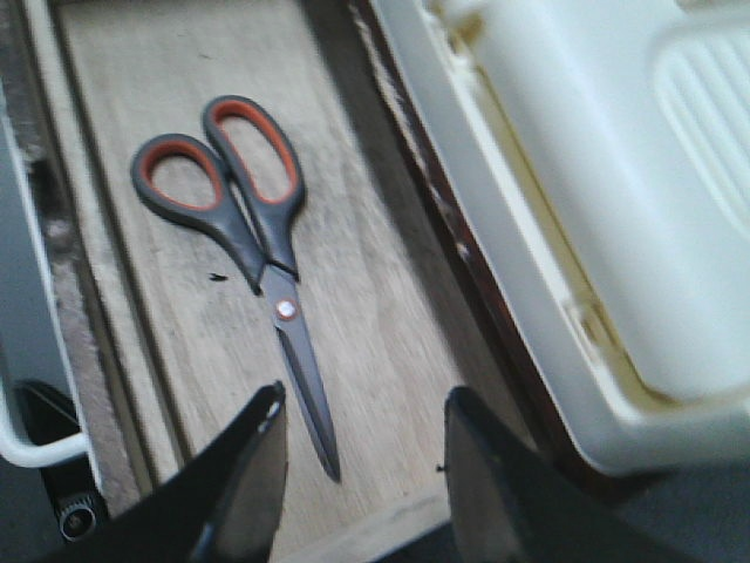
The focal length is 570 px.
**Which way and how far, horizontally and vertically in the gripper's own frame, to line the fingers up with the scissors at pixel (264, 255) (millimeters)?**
Move the gripper 54 mm to the left and 20 mm down.

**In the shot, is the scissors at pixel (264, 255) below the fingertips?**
No.

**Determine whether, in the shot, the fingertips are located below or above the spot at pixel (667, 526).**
In the shot, the fingertips are above the spot at pixel (667, 526).

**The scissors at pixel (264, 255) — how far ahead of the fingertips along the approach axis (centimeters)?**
About 16 cm, forward only.

